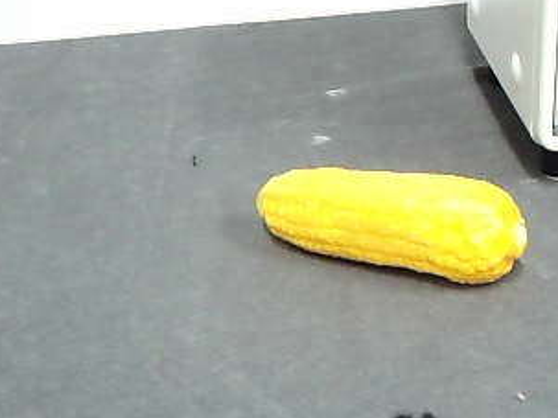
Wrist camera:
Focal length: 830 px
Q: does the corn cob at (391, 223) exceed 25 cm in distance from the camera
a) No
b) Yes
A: b)
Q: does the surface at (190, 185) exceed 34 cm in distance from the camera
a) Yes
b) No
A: a)
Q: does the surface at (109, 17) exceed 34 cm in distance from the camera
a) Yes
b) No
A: a)
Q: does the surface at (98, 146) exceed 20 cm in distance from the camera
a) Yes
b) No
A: a)
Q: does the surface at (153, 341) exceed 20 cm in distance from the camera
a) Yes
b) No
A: a)
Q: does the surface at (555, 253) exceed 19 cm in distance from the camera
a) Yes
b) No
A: a)
